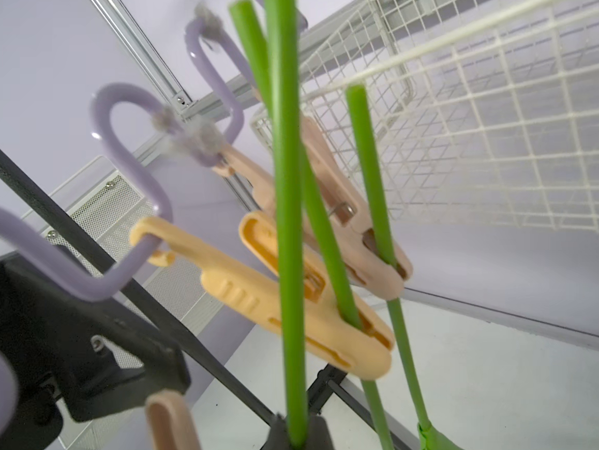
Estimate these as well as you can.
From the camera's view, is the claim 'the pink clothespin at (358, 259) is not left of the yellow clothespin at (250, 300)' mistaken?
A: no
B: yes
A
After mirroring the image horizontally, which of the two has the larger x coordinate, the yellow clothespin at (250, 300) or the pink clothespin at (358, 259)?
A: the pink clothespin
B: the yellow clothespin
B
